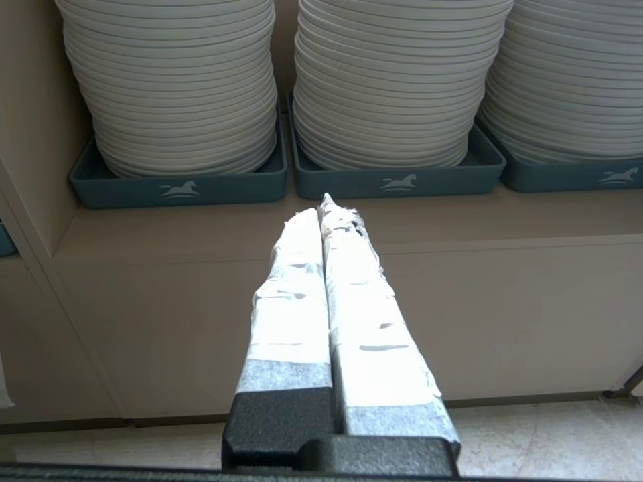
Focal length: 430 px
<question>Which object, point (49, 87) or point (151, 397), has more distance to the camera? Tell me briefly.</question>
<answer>Between point (49, 87) and point (151, 397), the greater distance from the camera belongs to point (151, 397).</answer>
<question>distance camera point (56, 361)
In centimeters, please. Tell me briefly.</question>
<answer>Relative to the camera, point (56, 361) sits at a depth of 53.9 centimeters.</answer>
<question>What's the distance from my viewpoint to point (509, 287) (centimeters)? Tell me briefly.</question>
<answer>The estimated depth of point (509, 287) from the camera is 54.2 centimeters.</answer>
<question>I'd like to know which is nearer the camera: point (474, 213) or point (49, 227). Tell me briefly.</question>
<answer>For point (474, 213) versus point (49, 227), closer to the camera is point (49, 227).</answer>
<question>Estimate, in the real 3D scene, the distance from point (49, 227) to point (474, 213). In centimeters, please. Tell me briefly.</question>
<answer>Going straight from point (49, 227) to point (474, 213) covers 47.4 centimeters.</answer>
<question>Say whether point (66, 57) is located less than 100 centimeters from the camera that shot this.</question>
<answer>yep</answer>
